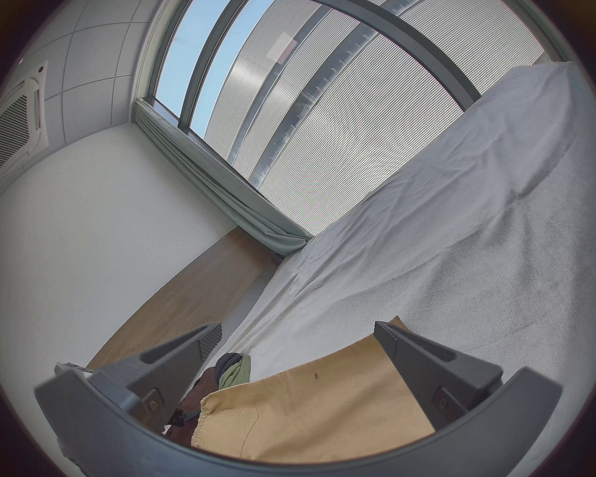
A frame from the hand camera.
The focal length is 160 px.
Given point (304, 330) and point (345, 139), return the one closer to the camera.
point (304, 330)

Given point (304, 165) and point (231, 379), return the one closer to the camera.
point (231, 379)

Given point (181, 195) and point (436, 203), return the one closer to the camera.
point (436, 203)

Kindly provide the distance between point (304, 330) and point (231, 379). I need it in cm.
24.0

